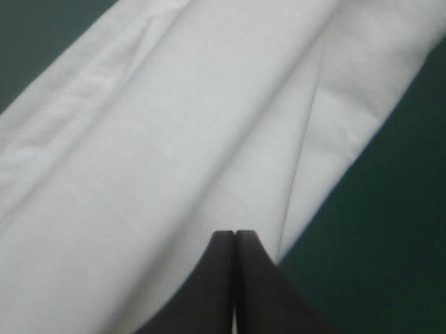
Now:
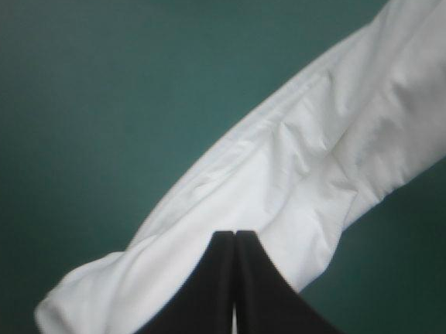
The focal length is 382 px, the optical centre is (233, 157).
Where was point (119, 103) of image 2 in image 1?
out of view
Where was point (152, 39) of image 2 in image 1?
out of view
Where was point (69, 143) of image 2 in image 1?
out of view
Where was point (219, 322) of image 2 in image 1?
on the gripper
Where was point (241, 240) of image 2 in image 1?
on the gripper
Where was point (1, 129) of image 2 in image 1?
out of view
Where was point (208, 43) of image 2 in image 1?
out of view
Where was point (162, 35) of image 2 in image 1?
out of view
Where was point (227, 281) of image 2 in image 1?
on the gripper
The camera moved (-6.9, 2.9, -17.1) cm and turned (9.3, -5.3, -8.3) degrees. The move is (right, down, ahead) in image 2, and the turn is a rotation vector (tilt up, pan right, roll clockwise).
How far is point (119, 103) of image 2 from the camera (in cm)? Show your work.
Same point in image 1: out of view, so can't triangulate
Estimated depth ≈ 34.6 cm
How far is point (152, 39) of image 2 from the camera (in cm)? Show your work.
Same point in image 1: out of view, so can't triangulate
Estimated depth ≈ 36.3 cm
